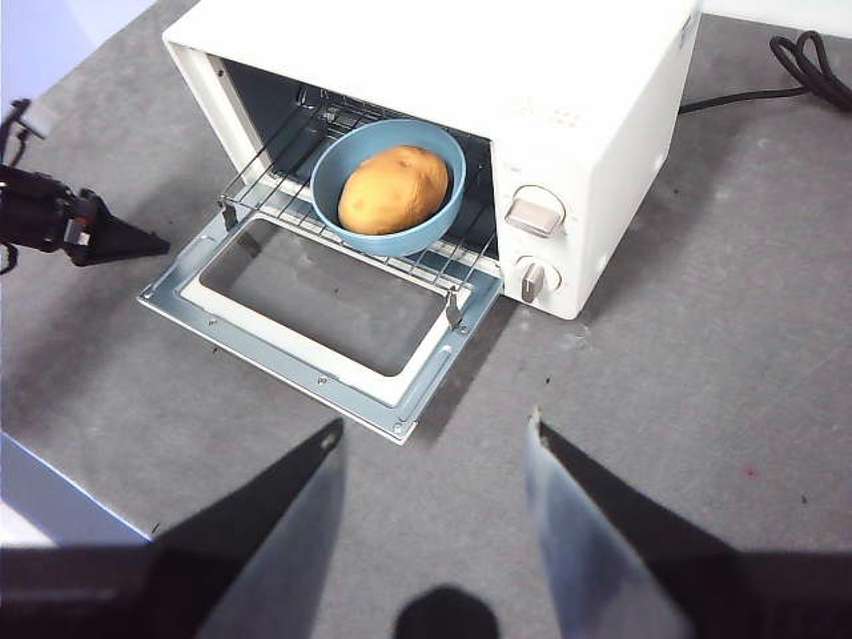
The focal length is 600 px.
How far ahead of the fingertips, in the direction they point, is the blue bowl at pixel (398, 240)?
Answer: Approximately 30.9 cm
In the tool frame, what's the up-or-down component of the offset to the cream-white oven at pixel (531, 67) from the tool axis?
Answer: Up by 8.2 cm
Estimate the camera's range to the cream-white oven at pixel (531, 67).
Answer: Approximately 38.7 cm
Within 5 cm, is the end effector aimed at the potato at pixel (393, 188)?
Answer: Yes
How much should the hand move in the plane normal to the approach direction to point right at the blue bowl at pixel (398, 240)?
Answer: Left by 2.7 cm, then down by 3.2 cm
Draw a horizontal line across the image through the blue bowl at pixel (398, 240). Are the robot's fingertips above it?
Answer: No
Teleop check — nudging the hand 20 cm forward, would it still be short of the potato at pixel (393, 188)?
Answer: Yes
